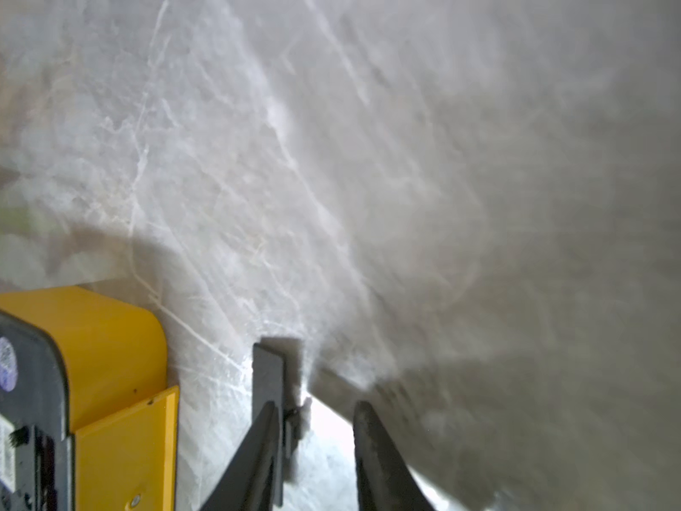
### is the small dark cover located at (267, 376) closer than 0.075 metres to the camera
no

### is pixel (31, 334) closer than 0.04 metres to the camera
no

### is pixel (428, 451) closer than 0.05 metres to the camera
no

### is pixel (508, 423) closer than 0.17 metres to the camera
yes

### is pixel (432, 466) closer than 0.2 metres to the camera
yes

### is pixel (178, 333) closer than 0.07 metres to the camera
no

